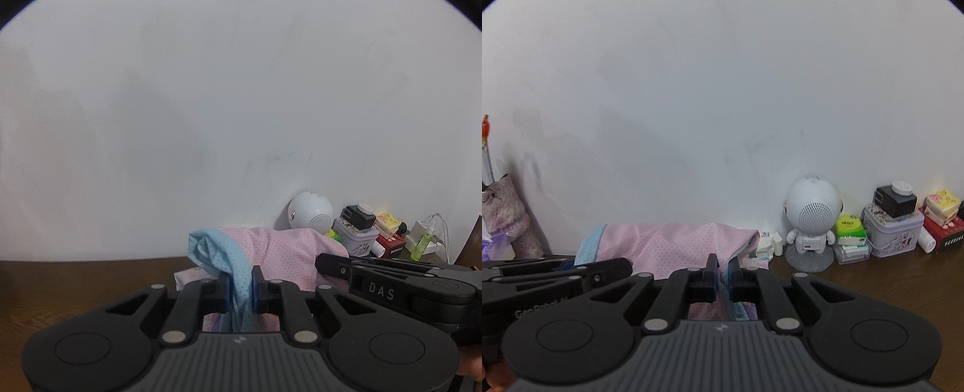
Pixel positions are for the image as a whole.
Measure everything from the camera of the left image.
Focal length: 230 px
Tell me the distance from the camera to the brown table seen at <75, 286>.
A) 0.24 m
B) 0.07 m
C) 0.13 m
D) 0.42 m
A
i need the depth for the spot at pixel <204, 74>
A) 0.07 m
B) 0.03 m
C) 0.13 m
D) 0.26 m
D
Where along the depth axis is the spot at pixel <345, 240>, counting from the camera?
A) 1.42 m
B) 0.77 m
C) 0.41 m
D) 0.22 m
C
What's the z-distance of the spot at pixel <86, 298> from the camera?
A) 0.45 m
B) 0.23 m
B
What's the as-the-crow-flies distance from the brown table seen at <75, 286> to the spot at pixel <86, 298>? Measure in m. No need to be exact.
0.03 m
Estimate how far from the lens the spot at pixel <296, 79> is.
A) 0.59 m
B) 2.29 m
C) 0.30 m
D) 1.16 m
C
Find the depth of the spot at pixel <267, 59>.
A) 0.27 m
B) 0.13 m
A
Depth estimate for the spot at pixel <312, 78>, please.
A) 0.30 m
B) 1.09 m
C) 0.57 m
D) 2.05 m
A
